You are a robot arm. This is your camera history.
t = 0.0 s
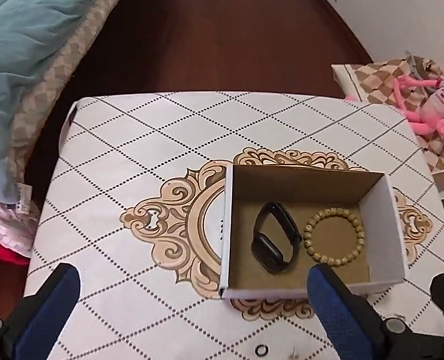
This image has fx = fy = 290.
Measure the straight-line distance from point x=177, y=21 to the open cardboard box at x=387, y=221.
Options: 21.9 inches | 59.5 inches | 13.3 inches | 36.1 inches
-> 59.5 inches
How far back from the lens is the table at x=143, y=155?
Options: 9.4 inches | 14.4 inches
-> 14.4 inches
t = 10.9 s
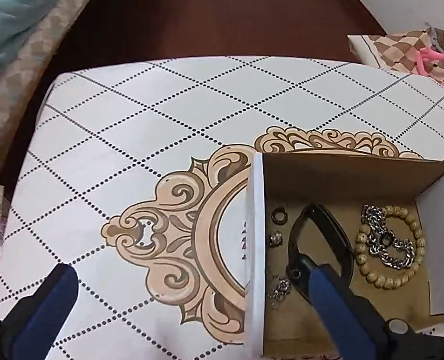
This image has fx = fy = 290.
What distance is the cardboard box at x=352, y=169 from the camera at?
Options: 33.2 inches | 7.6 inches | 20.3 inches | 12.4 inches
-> 7.6 inches
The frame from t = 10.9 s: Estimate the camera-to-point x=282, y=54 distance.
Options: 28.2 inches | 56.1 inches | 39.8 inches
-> 39.8 inches
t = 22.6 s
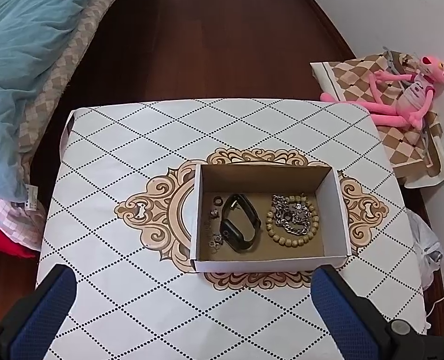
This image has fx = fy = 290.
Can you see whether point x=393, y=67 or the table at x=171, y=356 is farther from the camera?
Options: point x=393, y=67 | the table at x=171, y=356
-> point x=393, y=67
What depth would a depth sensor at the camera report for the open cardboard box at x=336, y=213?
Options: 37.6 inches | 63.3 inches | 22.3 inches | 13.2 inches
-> 13.2 inches
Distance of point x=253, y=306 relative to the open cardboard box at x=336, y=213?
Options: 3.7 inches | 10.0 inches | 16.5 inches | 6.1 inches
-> 6.1 inches
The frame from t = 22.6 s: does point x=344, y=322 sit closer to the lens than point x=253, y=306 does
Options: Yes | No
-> Yes
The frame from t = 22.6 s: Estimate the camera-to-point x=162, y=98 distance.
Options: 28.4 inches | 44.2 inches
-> 44.2 inches
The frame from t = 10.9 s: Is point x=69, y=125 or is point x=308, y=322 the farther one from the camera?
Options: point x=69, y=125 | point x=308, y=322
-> point x=69, y=125
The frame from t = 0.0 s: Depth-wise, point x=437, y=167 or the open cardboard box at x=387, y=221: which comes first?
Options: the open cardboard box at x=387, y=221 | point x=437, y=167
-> the open cardboard box at x=387, y=221
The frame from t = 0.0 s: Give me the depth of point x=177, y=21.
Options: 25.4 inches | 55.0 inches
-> 55.0 inches
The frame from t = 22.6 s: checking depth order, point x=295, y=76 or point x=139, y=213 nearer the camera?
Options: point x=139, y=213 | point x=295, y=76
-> point x=139, y=213
